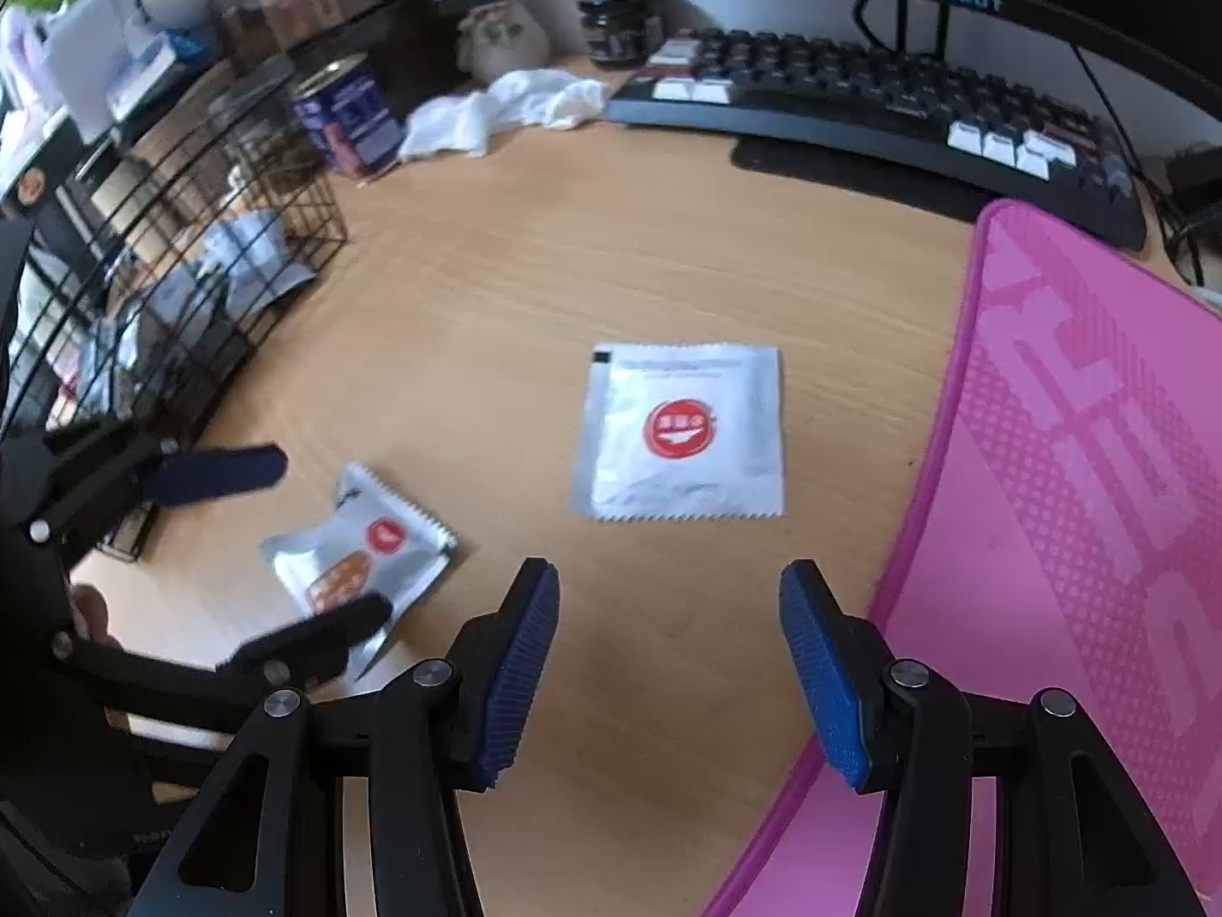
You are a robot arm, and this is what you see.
Is the white crinkled plastic snack sachet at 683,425 narrow enough for the jaws at an opening of 50 mm? No.
In this photo, which way must the white crinkled plastic snack sachet travel vertically to reach the black keyboard at 983,131: up or down? up
To bring the white crinkled plastic snack sachet to the black keyboard at 983,131, should the robot move it toward the left or the right side of the image? right
